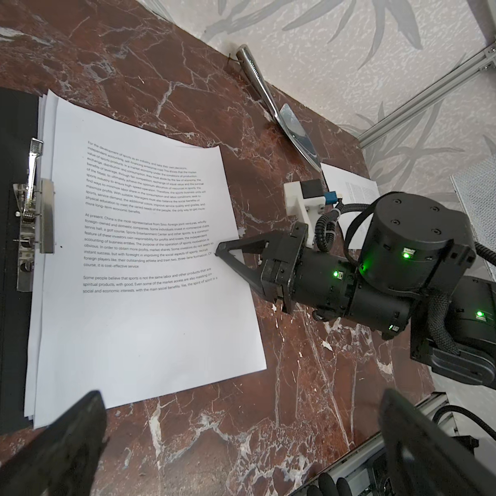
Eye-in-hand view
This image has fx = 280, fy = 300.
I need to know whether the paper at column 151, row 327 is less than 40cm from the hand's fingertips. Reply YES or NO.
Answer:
YES
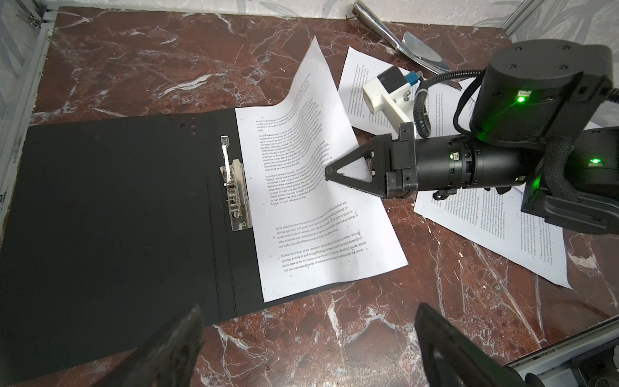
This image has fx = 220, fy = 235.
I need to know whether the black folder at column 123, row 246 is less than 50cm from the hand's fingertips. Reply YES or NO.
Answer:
YES
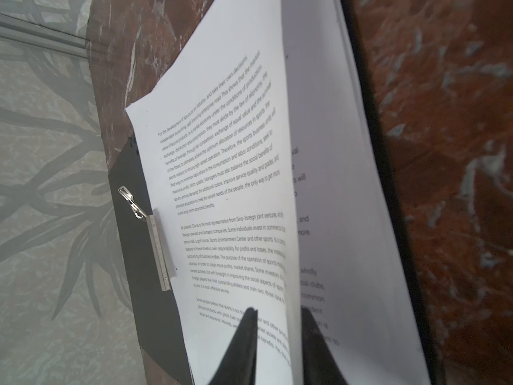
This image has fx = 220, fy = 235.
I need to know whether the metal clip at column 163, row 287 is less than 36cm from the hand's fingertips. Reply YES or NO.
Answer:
YES
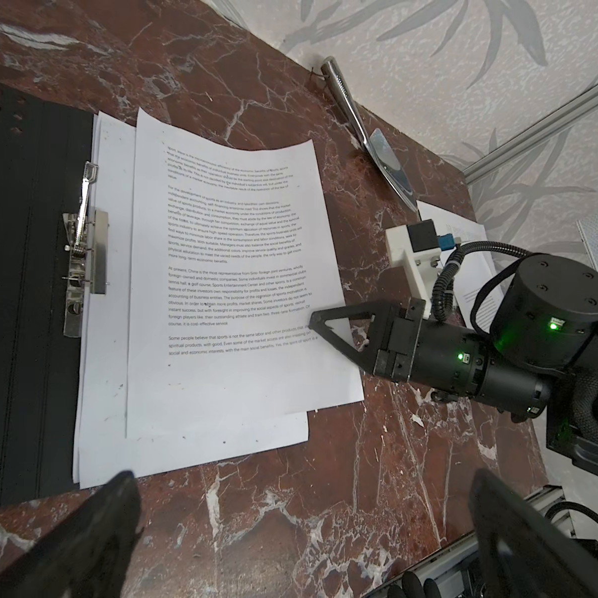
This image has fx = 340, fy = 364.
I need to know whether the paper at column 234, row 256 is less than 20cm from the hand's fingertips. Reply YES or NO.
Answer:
NO
